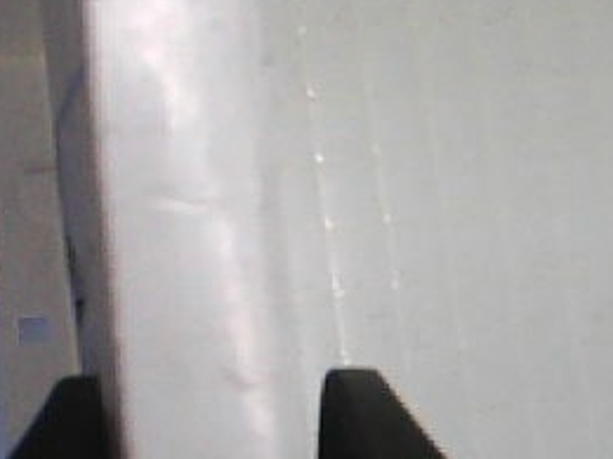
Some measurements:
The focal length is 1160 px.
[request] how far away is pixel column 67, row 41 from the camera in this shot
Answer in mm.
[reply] I'd estimate 112 mm.
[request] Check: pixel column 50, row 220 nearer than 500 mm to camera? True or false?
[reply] true
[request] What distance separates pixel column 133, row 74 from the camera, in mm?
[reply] 102 mm, roughly.
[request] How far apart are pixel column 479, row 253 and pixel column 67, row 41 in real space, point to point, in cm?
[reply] I get 23.1 cm.
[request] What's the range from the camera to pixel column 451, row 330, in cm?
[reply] Depth: 32.4 cm.
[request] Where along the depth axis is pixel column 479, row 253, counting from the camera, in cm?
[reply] The depth is 33.0 cm.
